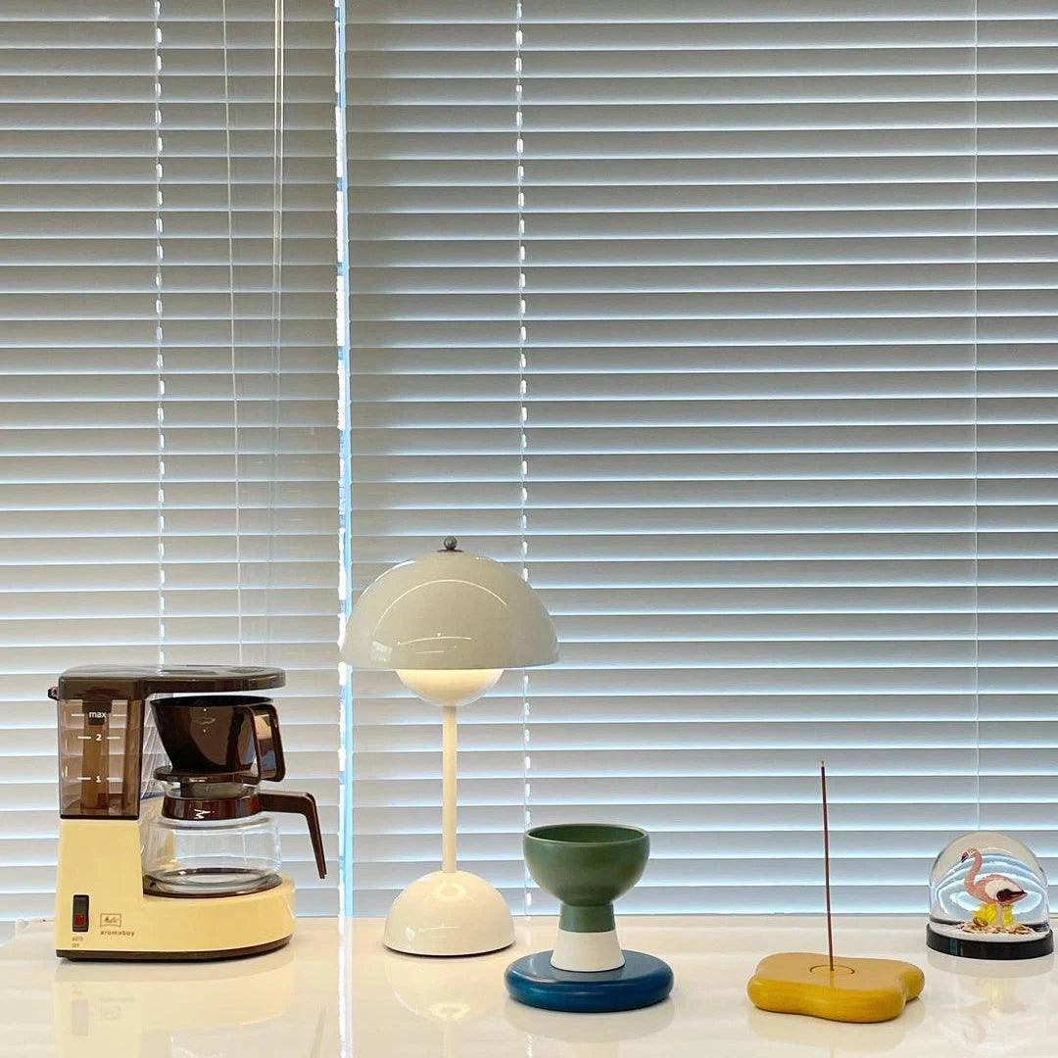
Would a ruler show the mushroom table lamp @ <450, 673> as wider than 20 centimetres?

No

Quick check: width of the coffee maker @ <171, 816>?

Around 21 centimetres

How far does the incense holder @ <835, 987> lie from the point of view of this shot?

Around 126 centimetres

At what distance from the camera does the mushroom table lamp @ <450, 673> appear?

Around 143 centimetres

How long is the brown coffee maker lid @ <162, 682> please?

Around 17 centimetres

